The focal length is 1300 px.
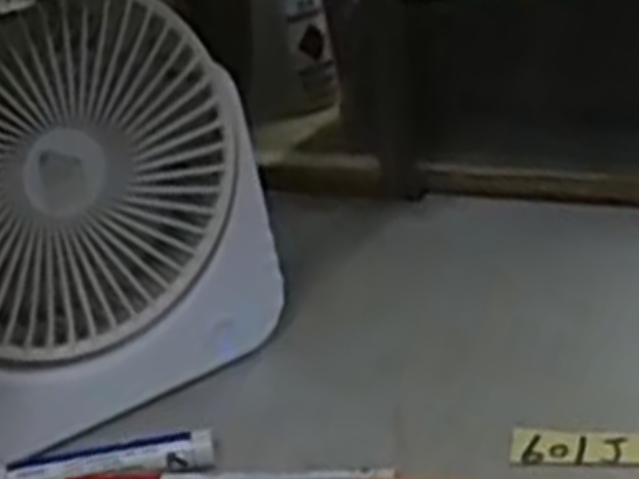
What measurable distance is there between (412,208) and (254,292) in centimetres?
17.4

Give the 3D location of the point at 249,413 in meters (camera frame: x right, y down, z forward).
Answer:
(-0.033, 0.083, 0.615)

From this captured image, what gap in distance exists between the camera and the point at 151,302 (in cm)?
59.6

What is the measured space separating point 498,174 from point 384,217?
0.338 feet

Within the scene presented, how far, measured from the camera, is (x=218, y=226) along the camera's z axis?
603mm

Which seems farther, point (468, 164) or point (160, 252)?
point (468, 164)

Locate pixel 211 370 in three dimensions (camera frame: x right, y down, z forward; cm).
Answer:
(-5.1, 6.3, 62.0)

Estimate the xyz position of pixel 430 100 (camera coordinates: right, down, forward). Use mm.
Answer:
(72, -90, 840)

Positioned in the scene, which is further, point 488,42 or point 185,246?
point 488,42

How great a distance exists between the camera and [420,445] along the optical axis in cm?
57.7

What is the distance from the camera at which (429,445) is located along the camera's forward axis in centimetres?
57.5

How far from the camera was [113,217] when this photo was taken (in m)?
0.58

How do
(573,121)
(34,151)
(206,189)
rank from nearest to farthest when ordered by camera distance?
(34,151) < (206,189) < (573,121)

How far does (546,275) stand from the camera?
681mm

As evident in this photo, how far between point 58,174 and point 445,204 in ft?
0.94

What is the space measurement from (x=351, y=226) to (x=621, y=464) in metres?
0.26

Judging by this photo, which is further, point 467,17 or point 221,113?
point 467,17

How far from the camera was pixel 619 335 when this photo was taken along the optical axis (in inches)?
26.37

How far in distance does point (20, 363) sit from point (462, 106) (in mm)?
374

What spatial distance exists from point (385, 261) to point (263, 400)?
0.12 metres

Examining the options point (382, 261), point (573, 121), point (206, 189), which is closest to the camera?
point (206, 189)

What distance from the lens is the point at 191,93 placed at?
1.920ft

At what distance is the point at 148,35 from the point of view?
1.823 feet
